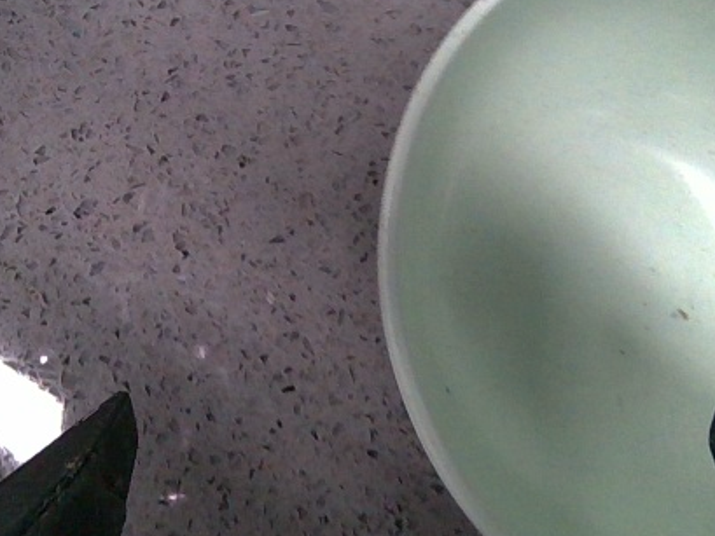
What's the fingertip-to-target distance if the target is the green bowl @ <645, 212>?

about 104 millimetres

